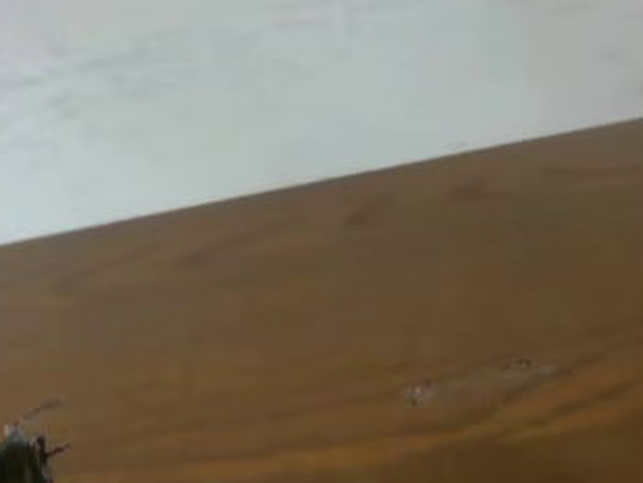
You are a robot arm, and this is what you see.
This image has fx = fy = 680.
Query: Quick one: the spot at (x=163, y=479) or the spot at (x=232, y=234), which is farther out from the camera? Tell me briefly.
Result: The spot at (x=232, y=234) is more distant.
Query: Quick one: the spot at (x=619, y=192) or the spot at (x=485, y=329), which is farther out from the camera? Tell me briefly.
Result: The spot at (x=619, y=192) is more distant.
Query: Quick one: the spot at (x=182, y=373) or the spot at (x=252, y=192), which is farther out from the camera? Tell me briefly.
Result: The spot at (x=252, y=192) is more distant.
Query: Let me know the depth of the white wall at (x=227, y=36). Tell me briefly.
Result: 568 millimeters, roughly.
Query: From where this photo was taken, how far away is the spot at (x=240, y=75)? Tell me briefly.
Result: Approximately 584 millimeters.
